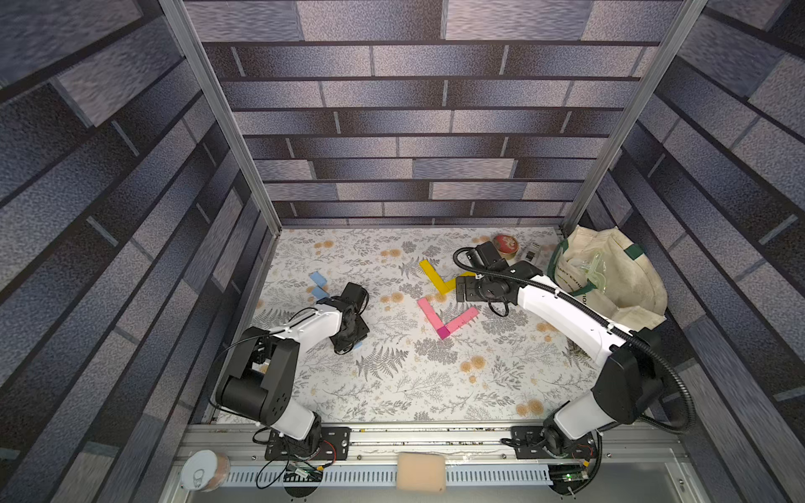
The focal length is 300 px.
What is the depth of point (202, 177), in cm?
82.8
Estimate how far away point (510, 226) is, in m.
1.26
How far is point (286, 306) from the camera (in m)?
1.01
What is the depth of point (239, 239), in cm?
101.2
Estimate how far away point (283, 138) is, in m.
0.98
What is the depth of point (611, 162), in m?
1.01
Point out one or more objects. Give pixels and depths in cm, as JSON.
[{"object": "pink block two", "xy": [455, 324], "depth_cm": 96.1}, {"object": "pink block one", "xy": [468, 315], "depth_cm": 98.0}, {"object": "magenta small cube", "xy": [443, 332], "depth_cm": 94.2}, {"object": "pink block three", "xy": [434, 318], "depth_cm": 97.1}, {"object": "pink block five", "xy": [426, 307], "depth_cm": 100.4}, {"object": "yellow block", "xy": [428, 269], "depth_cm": 109.7}]
